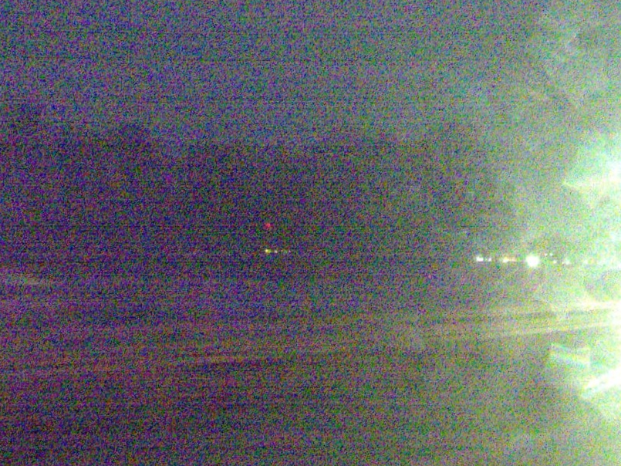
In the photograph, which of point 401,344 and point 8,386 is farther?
point 401,344

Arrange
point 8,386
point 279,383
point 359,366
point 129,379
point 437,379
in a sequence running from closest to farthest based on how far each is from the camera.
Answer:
point 8,386 < point 129,379 < point 279,383 < point 359,366 < point 437,379

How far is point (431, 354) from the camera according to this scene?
470 inches

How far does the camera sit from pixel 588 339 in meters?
15.2

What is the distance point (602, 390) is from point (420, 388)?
2.78m

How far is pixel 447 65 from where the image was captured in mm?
2373

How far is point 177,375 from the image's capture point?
9122mm

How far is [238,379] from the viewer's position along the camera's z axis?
9.37 meters

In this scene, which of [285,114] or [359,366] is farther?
[359,366]

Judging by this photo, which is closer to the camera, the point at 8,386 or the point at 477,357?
the point at 8,386

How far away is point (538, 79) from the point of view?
8.33 feet

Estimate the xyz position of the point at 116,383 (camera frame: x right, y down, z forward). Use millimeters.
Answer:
(-2192, 1654, 8653)

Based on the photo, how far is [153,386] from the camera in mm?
8721

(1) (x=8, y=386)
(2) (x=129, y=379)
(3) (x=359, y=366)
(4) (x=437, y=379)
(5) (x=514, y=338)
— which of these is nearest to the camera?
(1) (x=8, y=386)

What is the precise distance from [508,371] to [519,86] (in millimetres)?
11196

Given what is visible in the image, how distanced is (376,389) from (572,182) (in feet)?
27.4

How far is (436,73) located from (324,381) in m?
8.04

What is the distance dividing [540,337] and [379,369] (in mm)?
5431

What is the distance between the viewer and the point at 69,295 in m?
67.7

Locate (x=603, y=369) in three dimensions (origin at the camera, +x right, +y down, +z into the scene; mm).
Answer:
(4558, 2043, 11791)

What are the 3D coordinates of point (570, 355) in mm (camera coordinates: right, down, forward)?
(4866, 2192, 14177)

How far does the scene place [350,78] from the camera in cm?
241

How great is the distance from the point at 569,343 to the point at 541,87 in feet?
43.4
